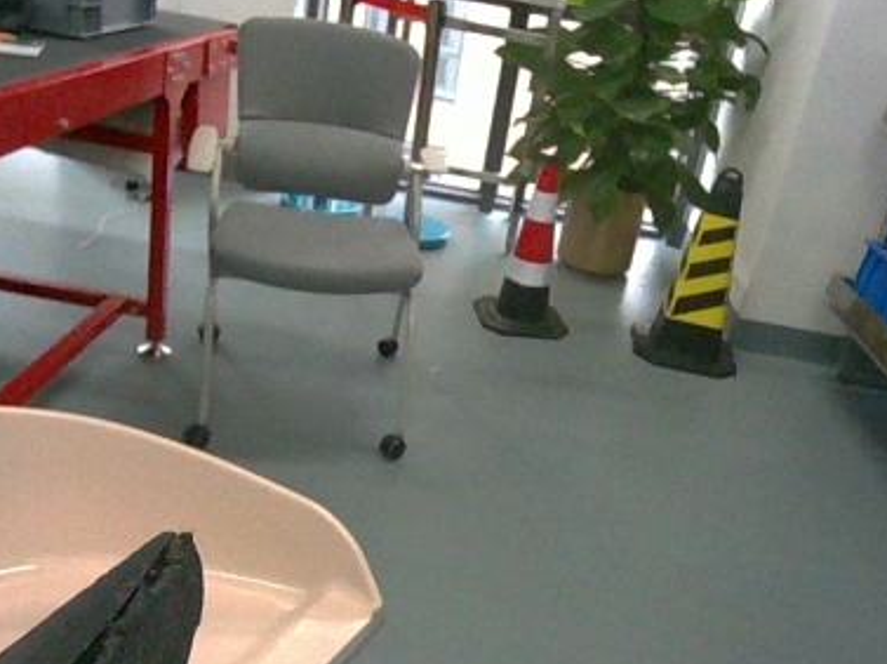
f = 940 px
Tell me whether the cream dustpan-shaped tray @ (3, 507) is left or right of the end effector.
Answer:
Left.
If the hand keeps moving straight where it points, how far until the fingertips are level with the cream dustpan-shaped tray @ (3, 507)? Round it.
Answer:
About 17 cm.
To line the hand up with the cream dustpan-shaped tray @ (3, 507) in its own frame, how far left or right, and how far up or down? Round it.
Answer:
Left: 18 cm; down: 14 cm.
